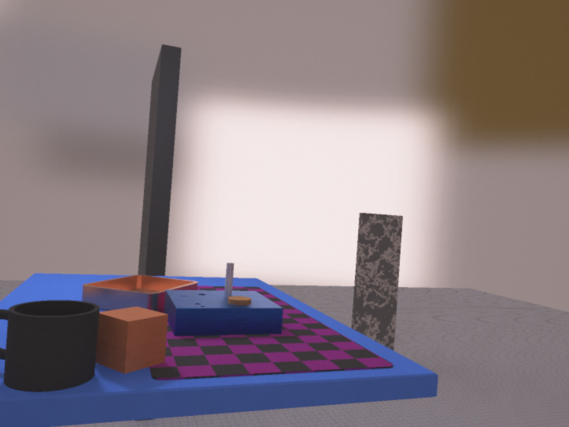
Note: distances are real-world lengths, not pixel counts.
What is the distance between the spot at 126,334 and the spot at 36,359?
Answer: Around 8.2 cm
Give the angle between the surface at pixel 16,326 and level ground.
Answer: Around 90°
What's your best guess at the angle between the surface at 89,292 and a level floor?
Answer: Around 90°
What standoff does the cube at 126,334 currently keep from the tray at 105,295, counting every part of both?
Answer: Around 19.4 cm
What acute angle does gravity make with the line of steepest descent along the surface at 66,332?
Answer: Around 0°
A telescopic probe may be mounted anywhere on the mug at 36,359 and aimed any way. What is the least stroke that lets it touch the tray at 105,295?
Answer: Around 23.7 cm
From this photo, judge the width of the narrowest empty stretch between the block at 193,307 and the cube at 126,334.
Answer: Around 8.3 cm
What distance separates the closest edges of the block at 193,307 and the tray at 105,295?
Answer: Around 0.6 cm
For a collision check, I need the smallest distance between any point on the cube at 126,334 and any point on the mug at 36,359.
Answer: Around 0.9 cm
